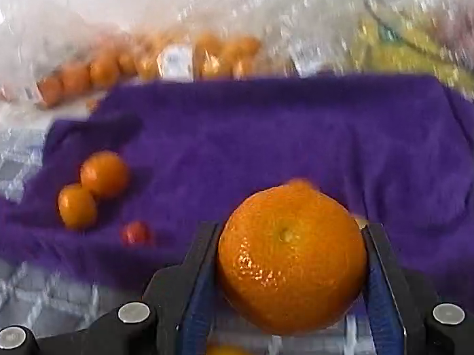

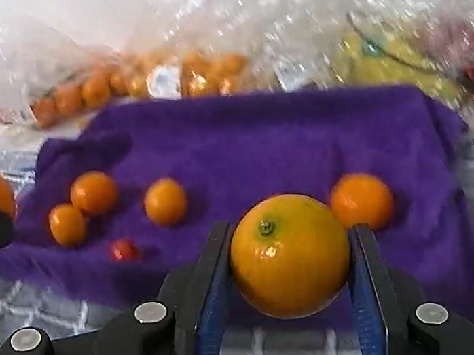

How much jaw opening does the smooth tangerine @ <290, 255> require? 30 millimetres
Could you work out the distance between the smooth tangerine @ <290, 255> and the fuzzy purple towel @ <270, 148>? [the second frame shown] 278 millimetres
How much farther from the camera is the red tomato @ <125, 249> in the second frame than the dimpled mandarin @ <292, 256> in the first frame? 169 millimetres
